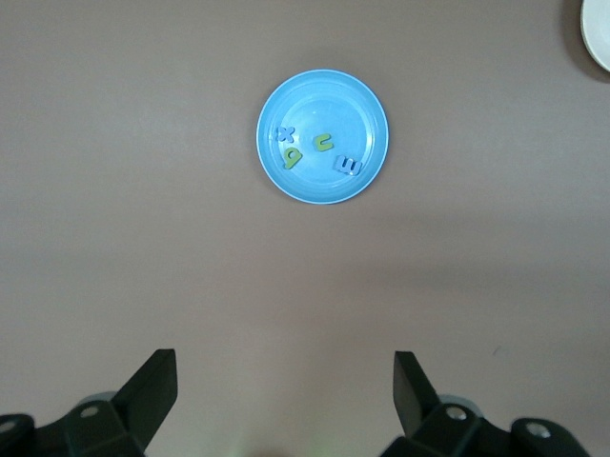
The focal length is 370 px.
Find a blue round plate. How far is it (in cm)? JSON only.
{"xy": [322, 135], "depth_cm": 57.7}
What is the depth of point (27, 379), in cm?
66.5
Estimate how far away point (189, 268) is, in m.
0.624
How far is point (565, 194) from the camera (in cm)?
59.0
